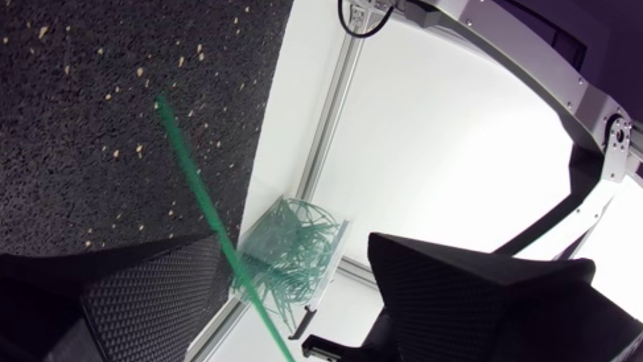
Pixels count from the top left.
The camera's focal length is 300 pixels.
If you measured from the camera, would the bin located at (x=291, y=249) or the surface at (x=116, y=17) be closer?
The surface at (x=116, y=17) is in front.

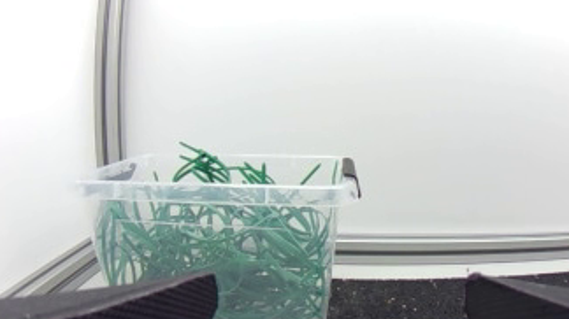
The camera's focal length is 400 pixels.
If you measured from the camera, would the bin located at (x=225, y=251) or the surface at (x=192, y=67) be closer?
The bin located at (x=225, y=251) is in front.

